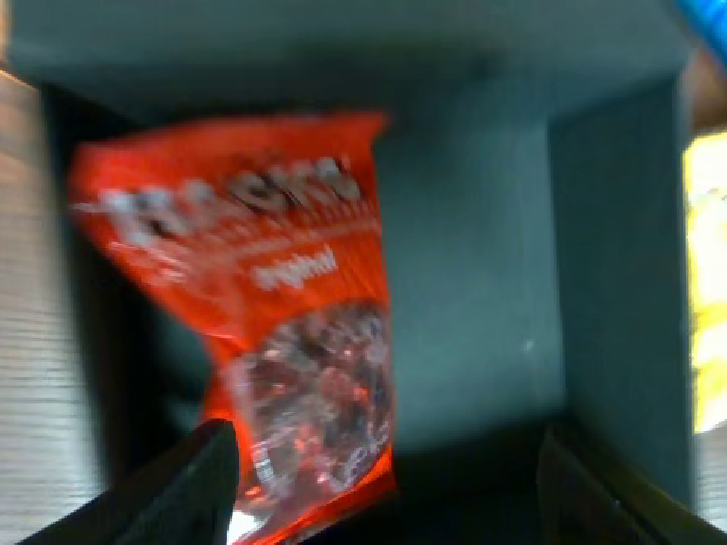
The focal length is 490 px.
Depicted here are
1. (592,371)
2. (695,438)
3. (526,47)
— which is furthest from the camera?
(592,371)

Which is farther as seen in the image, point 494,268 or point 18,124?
point 494,268

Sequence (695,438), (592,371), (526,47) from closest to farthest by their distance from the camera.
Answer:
(526,47)
(695,438)
(592,371)

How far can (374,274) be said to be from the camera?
0.178 m

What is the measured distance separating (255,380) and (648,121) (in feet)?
0.552

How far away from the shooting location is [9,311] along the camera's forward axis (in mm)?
182

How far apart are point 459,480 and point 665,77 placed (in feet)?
0.628

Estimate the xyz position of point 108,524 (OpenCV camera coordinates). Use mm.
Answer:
(-30, 30, 59)

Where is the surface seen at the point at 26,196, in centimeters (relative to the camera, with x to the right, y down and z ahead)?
(-12.1, -2.8, 18.1)

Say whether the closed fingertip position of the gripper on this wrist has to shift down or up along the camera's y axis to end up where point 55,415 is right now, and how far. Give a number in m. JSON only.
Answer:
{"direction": "down", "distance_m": 0.020}

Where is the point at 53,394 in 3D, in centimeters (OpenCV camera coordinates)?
(-11.5, 4.5, 18.7)

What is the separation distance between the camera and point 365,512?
0.222 metres

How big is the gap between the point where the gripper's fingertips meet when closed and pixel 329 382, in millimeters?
73

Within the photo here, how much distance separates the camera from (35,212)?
18.2 centimetres

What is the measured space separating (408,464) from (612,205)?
5.75 inches

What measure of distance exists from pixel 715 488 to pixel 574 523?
0.285 m

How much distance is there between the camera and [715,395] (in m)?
0.251

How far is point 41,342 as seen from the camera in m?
0.185

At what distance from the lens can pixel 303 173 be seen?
0.166m

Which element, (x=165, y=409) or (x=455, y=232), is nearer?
(x=165, y=409)

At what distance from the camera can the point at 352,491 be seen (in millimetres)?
177

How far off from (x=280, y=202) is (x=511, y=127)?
0.400 ft

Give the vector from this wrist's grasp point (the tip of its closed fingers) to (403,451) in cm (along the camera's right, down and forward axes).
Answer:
(1.5, 4.9, 13.0)

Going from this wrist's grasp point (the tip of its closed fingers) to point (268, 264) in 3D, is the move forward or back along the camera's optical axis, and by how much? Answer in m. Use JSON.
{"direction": "forward", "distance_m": 0.064}

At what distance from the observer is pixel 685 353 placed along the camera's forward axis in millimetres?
179

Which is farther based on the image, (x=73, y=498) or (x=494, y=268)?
(x=494, y=268)

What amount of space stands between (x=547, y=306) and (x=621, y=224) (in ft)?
0.189
